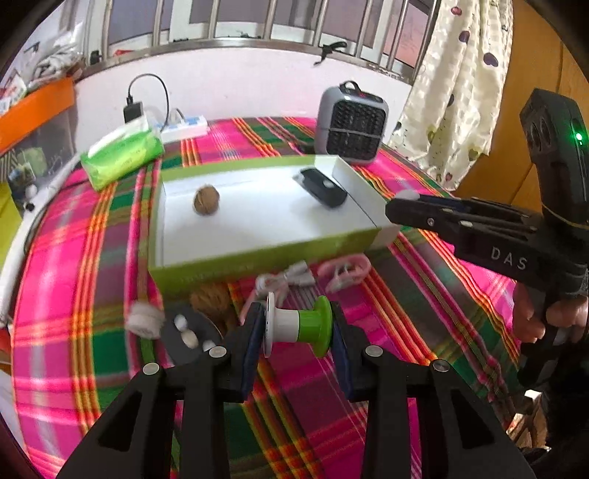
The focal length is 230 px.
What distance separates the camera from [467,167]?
645 mm

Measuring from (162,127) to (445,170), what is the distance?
3.050 feet

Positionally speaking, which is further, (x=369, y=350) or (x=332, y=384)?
(x=332, y=384)

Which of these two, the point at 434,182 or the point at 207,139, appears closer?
the point at 207,139

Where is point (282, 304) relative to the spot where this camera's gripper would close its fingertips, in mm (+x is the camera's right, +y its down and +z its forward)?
(-9, 7, 44)

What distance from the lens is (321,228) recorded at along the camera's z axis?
0.802 ft

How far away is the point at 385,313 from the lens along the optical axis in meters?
0.185

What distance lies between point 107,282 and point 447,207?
0.287 metres

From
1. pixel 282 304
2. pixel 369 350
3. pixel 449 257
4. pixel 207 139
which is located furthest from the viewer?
pixel 207 139

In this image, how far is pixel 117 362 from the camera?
0.117 meters

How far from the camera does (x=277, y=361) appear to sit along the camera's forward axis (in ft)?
0.480

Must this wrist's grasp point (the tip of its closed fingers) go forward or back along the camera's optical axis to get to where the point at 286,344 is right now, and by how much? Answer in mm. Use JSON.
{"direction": "forward", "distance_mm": 25}

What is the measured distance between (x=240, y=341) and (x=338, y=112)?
33.5 cm

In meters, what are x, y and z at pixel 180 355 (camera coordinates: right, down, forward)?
(-0.076, 0.070, 0.127)

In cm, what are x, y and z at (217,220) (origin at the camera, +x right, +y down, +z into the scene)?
(-8.0, -3.2, 22.7)

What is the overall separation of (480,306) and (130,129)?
55.8 centimetres

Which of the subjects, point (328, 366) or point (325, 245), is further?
point (325, 245)

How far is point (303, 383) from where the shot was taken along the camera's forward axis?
0.138 meters

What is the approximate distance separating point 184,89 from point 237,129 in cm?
19.5

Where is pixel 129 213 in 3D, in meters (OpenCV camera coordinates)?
(-0.198, -0.044, 0.217)

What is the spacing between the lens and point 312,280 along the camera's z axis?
190mm

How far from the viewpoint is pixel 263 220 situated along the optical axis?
0.238 m

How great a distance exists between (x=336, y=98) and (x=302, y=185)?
5.83 inches

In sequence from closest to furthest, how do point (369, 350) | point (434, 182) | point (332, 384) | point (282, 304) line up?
point (369, 350) → point (332, 384) → point (282, 304) → point (434, 182)

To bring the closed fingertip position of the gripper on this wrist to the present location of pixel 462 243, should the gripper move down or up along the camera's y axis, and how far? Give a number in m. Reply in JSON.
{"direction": "up", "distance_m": 0.038}

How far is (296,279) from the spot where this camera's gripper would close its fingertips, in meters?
0.054

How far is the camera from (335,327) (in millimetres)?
95
